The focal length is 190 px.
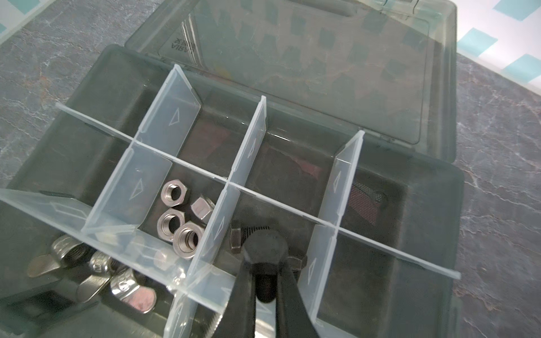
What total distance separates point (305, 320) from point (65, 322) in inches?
6.86

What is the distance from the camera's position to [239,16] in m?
0.227

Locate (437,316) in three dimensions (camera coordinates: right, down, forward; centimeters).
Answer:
(10.3, 8.6, 11.3)

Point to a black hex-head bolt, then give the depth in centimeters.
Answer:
(265, 247), 8.3 centimeters

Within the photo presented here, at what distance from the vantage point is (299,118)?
150 millimetres

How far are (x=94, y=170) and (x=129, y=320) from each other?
0.129m

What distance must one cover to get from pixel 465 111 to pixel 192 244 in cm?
28.9

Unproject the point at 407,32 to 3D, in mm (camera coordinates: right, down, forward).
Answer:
(164, -140, 218)

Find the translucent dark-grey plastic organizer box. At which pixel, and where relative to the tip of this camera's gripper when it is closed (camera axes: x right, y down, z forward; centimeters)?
(433, 222), offset (12.2, -0.9, 4.2)

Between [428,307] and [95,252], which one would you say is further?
[95,252]

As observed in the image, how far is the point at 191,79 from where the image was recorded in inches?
6.32

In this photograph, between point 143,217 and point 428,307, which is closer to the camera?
point 428,307

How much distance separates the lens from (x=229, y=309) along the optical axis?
0.212 ft

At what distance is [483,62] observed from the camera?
0.232m

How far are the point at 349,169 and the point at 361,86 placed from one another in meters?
0.119

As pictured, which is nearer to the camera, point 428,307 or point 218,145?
point 428,307

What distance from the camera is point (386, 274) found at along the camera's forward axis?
15.5cm

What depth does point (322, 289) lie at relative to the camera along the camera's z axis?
0.106 metres

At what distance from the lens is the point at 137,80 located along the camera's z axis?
0.197 metres
